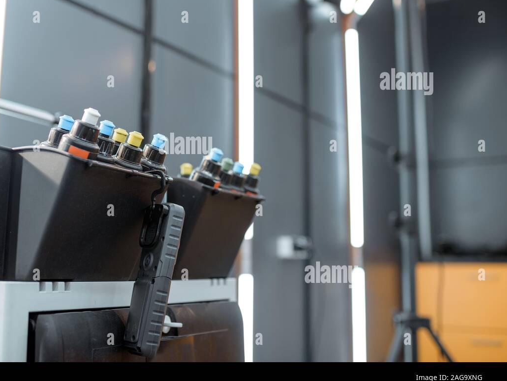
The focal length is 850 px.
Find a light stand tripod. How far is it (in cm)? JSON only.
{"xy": [412, 328], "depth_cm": 444.7}
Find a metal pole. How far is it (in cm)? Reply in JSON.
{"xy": [405, 156], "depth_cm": 482.2}
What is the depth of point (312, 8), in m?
5.14
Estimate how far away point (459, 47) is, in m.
6.39
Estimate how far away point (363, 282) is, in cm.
540.5
